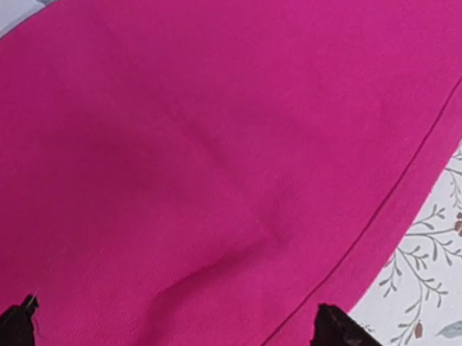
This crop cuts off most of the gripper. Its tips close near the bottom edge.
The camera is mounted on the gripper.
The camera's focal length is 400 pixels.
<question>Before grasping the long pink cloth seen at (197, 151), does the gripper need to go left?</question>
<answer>No.</answer>
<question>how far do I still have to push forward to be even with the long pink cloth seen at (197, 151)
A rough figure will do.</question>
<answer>~12 cm.</answer>
